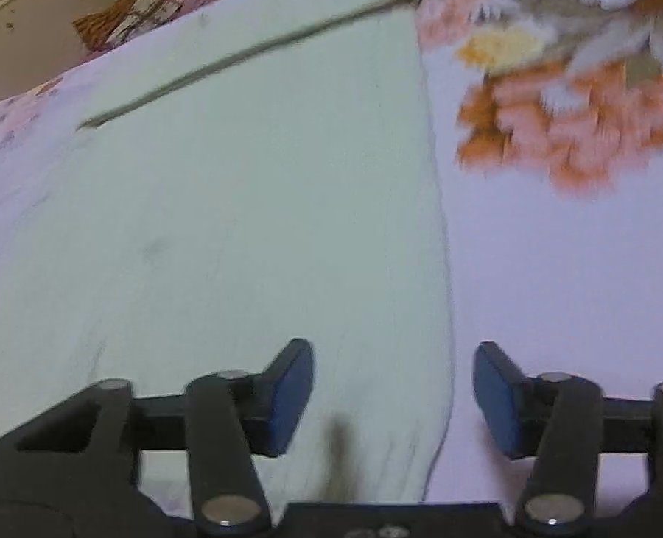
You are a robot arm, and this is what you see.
Input: At what distance from the camera does the spot at (x=619, y=64) appear?
Output: 9.1in
Input: How far from the camera would you say the spot at (x=188, y=116) is?
Output: 15.8in
Input: Would you say the spot at (x=56, y=201) sits under 10in away from the camera? (Y/N)
Output: N
Input: how far away is the spot at (x=362, y=59) from the camera in this shot
Output: 13.5in
Input: Find the distance between the spot at (x=297, y=476) and the camera.
Output: 6.4in
Input: What's the distance between the spot at (x=1, y=48) and the spot at (x=362, y=59)?
Output: 67.4in
